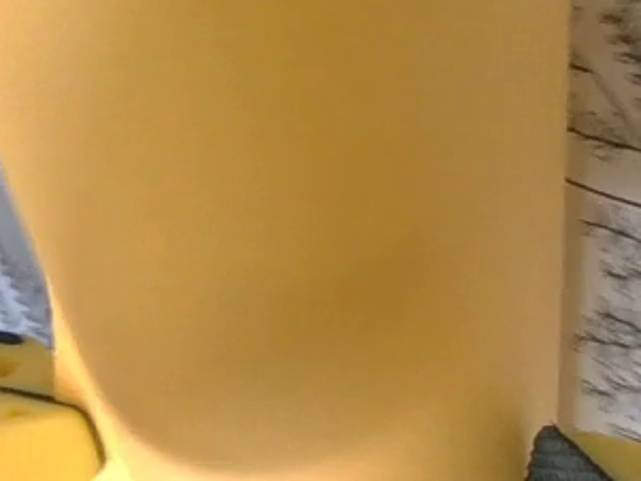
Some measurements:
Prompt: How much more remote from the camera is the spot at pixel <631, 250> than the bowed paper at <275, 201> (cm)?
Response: 4.8cm

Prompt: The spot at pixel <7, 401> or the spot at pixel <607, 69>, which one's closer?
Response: the spot at pixel <607, 69>

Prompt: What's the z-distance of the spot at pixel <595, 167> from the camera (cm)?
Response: 12.9cm

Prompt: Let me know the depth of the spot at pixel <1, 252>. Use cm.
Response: 28.3cm

